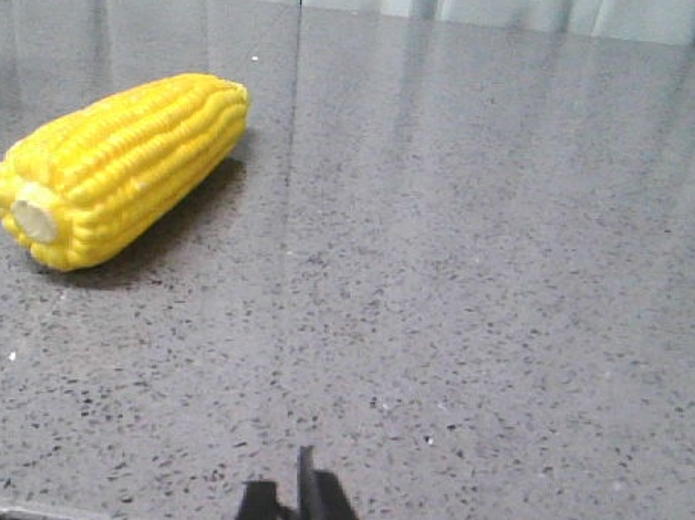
1. Is the corn at [78, 187]'s width bigger than 2 cm? Return a boolean.
True
2. Tell me the distance between the camera and the corn at [78, 187]. Give it in cm.
Looks like 25.0 cm.
